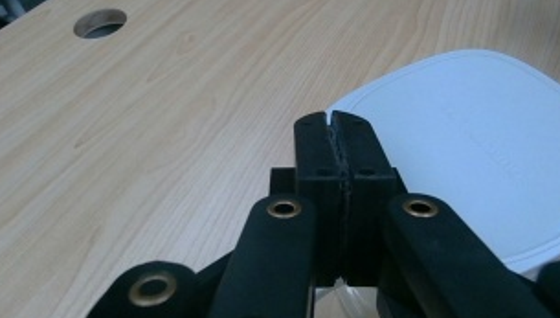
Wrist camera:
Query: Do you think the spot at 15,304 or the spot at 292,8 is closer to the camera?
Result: The spot at 15,304 is nearer the lens.
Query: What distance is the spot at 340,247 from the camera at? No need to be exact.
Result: Maybe 0.09 metres.
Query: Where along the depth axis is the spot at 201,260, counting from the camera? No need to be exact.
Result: Close to 0.23 metres.
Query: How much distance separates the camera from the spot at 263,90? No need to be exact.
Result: Around 0.31 metres.
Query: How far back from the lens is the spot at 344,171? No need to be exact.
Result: The spot at 344,171 sits about 0.09 metres away.
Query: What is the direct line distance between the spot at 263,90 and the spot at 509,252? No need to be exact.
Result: They're about 0.23 metres apart.
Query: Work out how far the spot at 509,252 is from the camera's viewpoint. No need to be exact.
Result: Approximately 0.10 metres.
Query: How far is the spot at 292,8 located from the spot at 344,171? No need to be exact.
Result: Somewhere around 0.32 metres.
